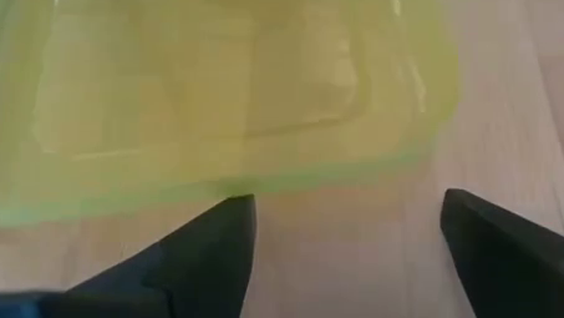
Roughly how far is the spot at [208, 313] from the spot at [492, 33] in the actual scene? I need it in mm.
My estimate is 122 mm.
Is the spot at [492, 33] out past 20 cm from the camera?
No
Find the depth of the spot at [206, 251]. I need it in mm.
Roughly 73 mm from the viewpoint.
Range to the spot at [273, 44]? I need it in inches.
5.4 in.
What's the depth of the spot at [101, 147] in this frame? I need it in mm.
It's about 133 mm away.
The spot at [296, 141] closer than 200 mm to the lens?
Yes
